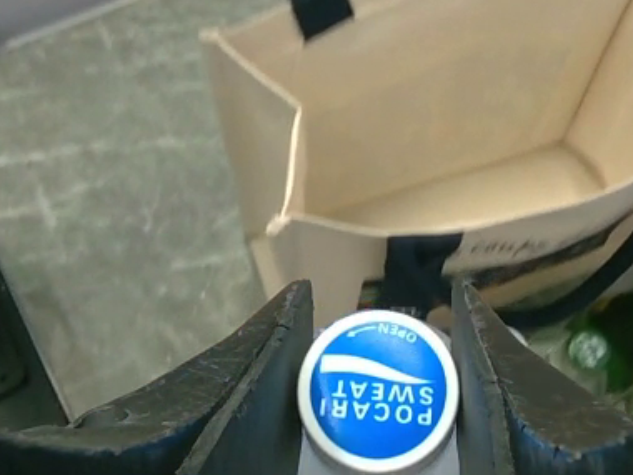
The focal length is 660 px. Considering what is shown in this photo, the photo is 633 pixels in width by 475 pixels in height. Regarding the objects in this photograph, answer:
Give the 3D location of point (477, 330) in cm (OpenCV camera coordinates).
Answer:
(2.7, 1.6, 10.7)

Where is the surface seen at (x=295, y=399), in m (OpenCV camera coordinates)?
(-0.003, 0.030, 0.123)

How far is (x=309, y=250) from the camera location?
35.4 centimetres

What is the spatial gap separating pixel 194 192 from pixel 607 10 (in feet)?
1.286

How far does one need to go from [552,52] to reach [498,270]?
196 mm

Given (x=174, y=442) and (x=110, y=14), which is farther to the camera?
(x=110, y=14)

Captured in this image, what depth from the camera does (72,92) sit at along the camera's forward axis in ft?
2.245

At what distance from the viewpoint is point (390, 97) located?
0.493 metres

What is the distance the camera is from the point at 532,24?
1.564 ft

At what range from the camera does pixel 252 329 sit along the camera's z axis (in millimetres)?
114

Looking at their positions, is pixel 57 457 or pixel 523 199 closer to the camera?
pixel 57 457

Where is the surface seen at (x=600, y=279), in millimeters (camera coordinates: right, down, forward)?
(193, 29, 426)

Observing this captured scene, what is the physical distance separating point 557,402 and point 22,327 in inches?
22.20

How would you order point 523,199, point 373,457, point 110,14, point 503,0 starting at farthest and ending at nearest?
point 110,14, point 523,199, point 503,0, point 373,457

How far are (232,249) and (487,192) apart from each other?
0.244m

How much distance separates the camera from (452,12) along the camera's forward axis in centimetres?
44.8

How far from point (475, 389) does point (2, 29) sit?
0.782 m

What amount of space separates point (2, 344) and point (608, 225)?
1.547ft

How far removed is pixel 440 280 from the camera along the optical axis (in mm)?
361

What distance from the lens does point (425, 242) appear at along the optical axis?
321mm

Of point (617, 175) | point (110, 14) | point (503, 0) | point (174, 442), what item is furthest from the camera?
point (110, 14)

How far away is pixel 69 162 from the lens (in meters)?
0.647

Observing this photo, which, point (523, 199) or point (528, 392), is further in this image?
point (523, 199)
